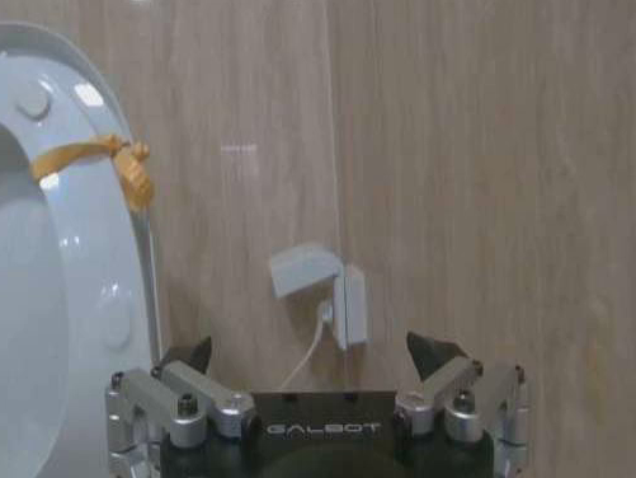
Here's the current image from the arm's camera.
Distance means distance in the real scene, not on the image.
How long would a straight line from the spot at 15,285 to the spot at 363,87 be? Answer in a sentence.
Measured in 3D, the distance from the spot at 15,285 to the spot at 363,87 is 0.537 m.
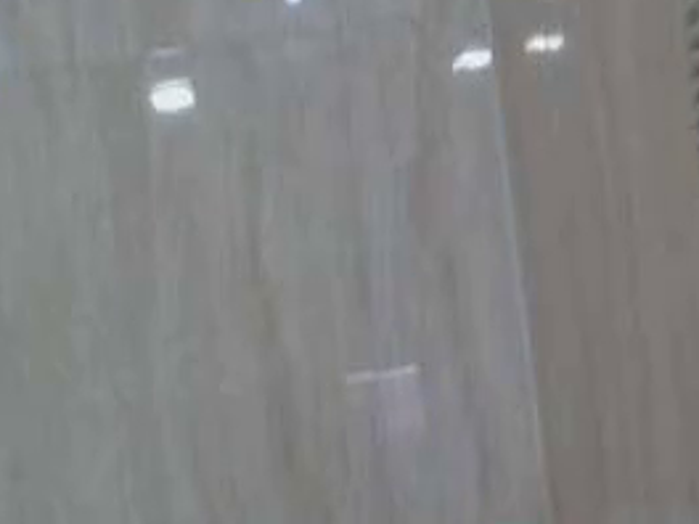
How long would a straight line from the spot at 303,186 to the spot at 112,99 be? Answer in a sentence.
Measured in 3D, the distance from the spot at 303,186 to the spot at 112,99 is 0.205 m.
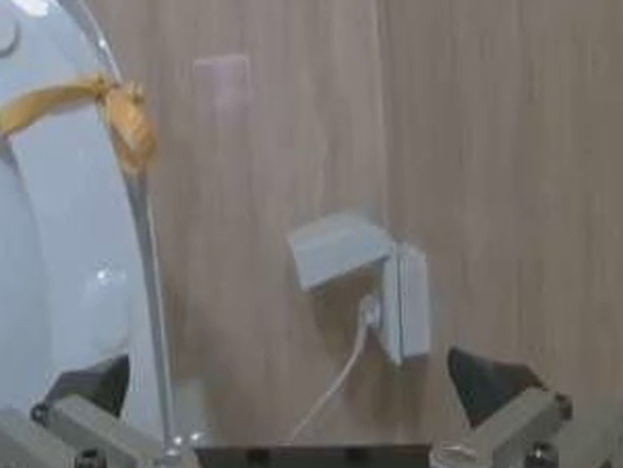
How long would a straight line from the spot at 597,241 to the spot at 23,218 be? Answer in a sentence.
Measured in 3D, the distance from the spot at 597,241 to the spot at 23,218 is 0.471 m.
